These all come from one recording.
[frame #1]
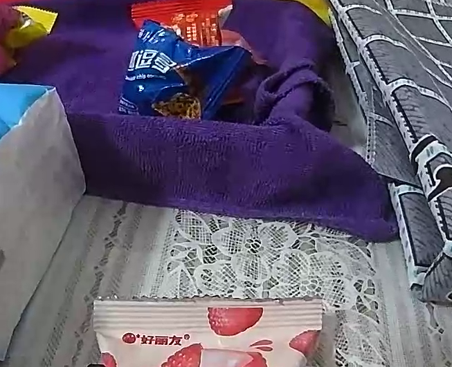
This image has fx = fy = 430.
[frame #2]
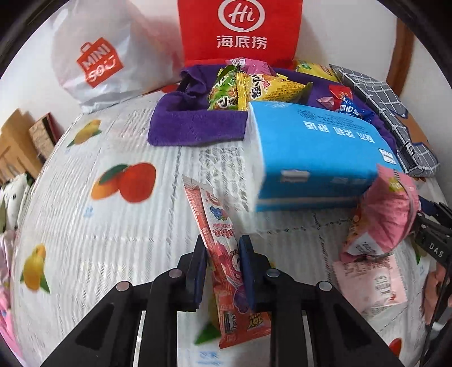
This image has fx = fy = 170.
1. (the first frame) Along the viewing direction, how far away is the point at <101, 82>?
~25.7 cm
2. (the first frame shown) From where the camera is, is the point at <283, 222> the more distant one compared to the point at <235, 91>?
no
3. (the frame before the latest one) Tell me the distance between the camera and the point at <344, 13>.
~23.1 cm
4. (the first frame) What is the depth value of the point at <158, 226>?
~16.6 cm
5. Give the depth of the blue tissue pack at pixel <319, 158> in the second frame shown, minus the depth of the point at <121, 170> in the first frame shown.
-7.1 cm
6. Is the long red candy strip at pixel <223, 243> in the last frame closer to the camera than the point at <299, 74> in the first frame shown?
yes
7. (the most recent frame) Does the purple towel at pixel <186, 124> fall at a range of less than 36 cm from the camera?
yes
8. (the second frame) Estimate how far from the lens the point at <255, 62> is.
~18.3 cm
